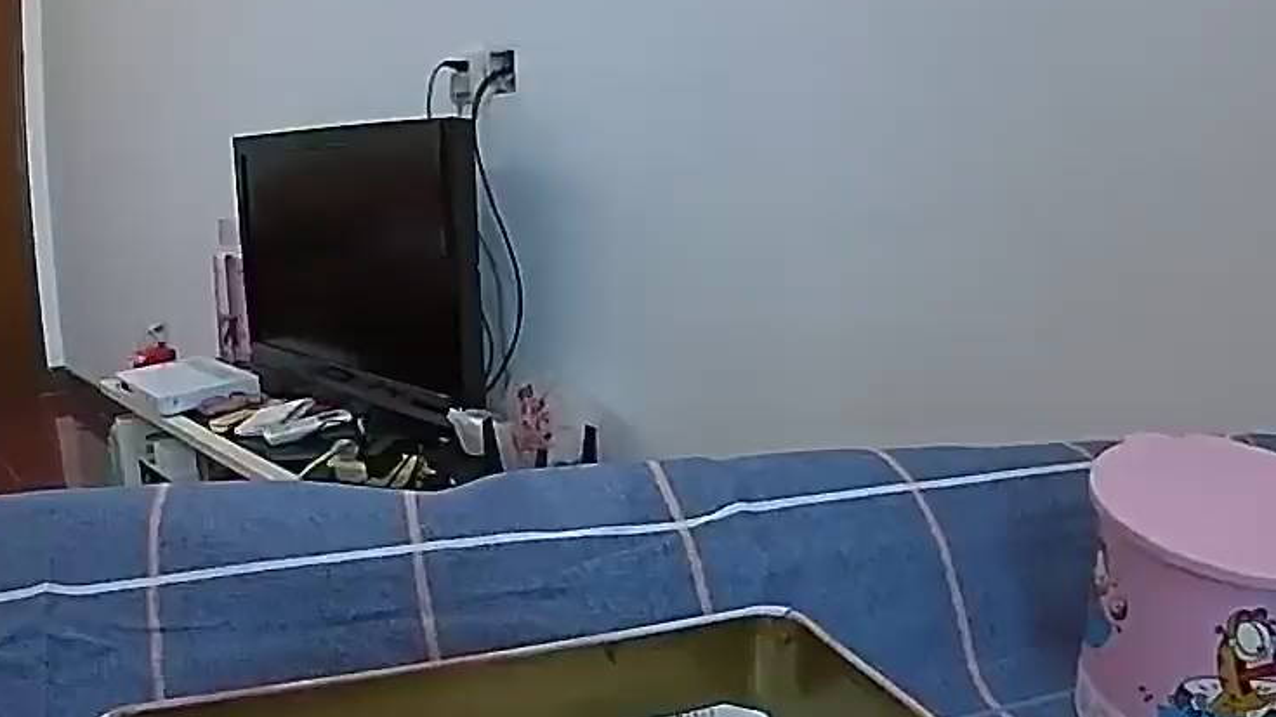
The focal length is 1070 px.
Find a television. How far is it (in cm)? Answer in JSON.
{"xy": [365, 289], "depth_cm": 176.5}
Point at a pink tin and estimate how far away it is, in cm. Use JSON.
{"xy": [1233, 556], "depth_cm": 25.5}
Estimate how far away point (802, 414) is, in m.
1.32
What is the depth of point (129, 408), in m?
2.28
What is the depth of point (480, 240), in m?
1.56
